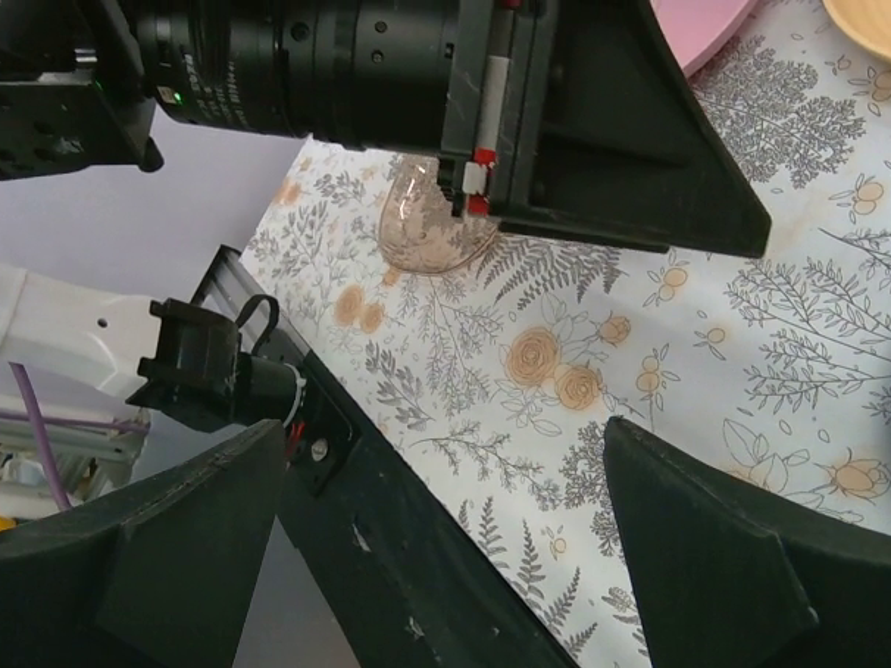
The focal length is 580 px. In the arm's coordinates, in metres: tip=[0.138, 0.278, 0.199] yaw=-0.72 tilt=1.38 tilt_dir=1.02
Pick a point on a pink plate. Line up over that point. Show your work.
Pink plate: pixel (699, 28)
Spot straight below the gripper: (701, 523)
Offset right in the picture ≈ 0.058 m
Offset up in the picture ≈ 0.290 m
Picture right, in the arm's axes = (cos(yaw), sin(yaw)) = (cos(-0.72), sin(-0.72)) = (0.752, -0.659)
Picture up, in the arm's axes = (-sin(yaw), cos(yaw)) = (0.659, 0.752)
Move = offset right × picture right + offset up × picture up = 0.058 × (0.752, -0.659) + 0.290 × (0.659, 0.752) = (0.235, 0.180) m
New position = tip + move = (0.138, 0.278) + (0.235, 0.180) = (0.373, 0.458) m
Distance to move = √(0.235² + 0.180²) = 0.296 m
Lined up already (within 0.02 m)? 0.296 ≥ 0.02, so no
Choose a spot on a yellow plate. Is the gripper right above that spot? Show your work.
Yellow plate: pixel (881, 25)
Spot straight below the gripper: (701, 523)
Offset right in the picture ≈ 0.132 m
Offset up in the picture ≈ 0.217 m
Picture right, in the arm's axes = (cos(yaw), sin(yaw)) = (cos(-0.72), sin(-0.72)) = (0.752, -0.659)
Picture up, in the arm's axes = (-sin(yaw), cos(yaw)) = (0.659, 0.752)
Move = offset right × picture right + offset up × picture up = 0.132 × (0.752, -0.659) + 0.217 × (0.659, 0.752) = (0.242, 0.076) m
New position = tip + move = (0.138, 0.278) + (0.242, 0.076) = (0.380, 0.354) m
Distance to move = √(0.242² + 0.076²) = 0.254 m
Lined up (within 0.02 m)? 0.254 ≥ 0.02, so no
